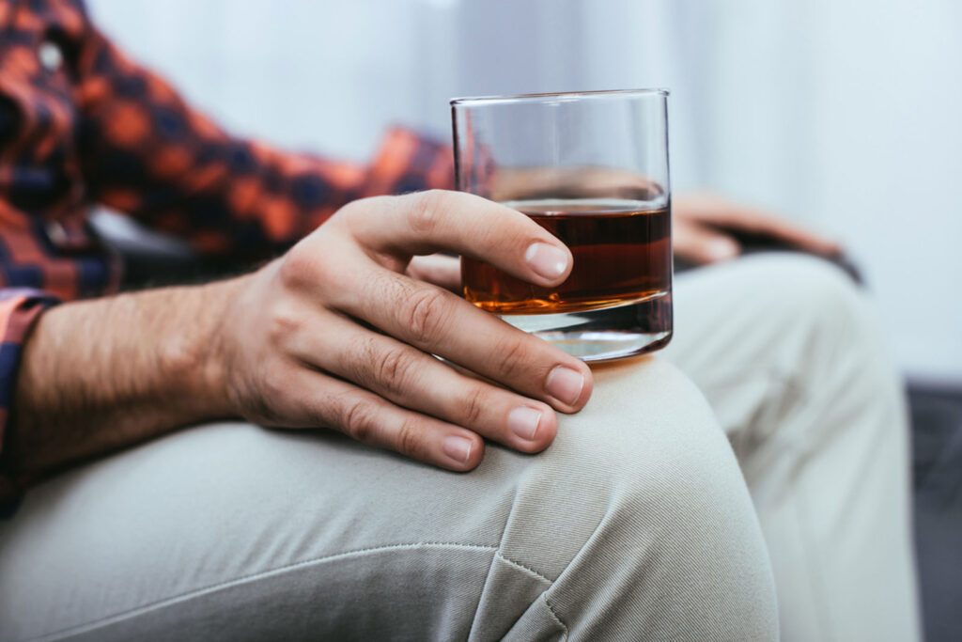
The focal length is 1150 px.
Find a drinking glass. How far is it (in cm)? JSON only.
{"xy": [580, 207], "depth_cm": 42.7}
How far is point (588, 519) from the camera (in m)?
0.418
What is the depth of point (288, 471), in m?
0.462
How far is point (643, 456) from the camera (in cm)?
42.2
